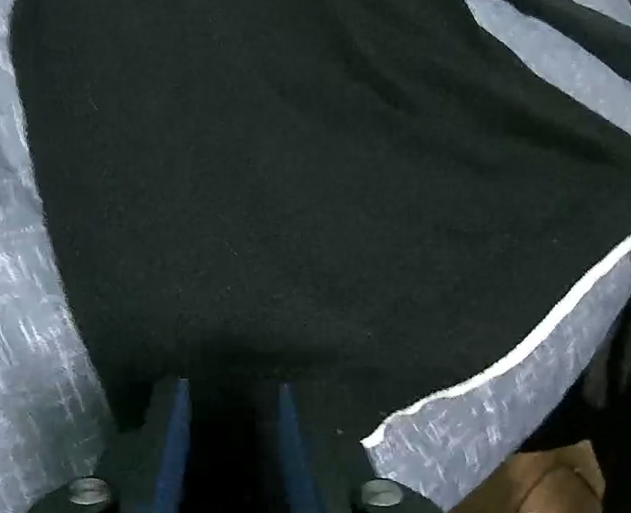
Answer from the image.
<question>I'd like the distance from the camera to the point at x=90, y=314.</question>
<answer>Approx. 18.8 cm.</answer>
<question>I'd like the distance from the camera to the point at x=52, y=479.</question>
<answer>Approx. 16.0 cm.</answer>
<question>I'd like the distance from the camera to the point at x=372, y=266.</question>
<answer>Approx. 24.8 cm.</answer>
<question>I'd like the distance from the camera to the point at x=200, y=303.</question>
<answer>Approx. 20.2 cm.</answer>
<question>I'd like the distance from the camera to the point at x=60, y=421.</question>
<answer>Approx. 17.0 cm.</answer>
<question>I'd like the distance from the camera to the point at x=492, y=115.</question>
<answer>Approx. 32.2 cm.</answer>
